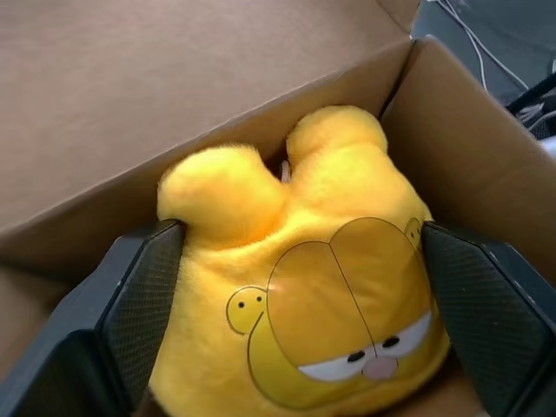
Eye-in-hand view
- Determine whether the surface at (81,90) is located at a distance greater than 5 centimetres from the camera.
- yes
